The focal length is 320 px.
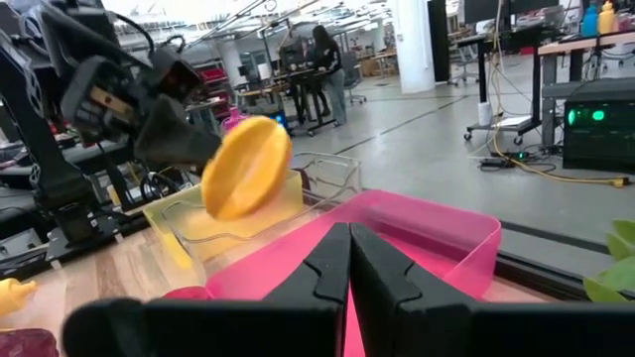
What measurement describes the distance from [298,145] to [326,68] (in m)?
1.20

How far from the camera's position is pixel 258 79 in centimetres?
560.0

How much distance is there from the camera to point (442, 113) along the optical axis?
4.69 metres

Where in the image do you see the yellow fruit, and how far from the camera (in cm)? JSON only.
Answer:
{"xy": [246, 166], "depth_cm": 28.7}

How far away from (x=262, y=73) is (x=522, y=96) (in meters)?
3.86

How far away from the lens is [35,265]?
23.15 inches

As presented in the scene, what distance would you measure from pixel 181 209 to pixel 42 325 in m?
0.27

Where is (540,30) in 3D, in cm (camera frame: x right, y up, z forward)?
(192.5, 129.3, 274.8)

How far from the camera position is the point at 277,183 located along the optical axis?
0.27 m

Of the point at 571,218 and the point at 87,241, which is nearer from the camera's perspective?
the point at 87,241

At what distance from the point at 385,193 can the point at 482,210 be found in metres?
1.93

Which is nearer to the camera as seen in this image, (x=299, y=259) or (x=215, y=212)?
(x=215, y=212)

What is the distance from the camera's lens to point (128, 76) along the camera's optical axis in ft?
0.91

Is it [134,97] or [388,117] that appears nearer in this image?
[134,97]

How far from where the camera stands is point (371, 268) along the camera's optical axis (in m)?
0.07

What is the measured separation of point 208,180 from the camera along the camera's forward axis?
282 millimetres

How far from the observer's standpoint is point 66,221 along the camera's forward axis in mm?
612

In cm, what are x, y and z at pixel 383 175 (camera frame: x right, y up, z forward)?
(62.1, 4.4, 303.6)
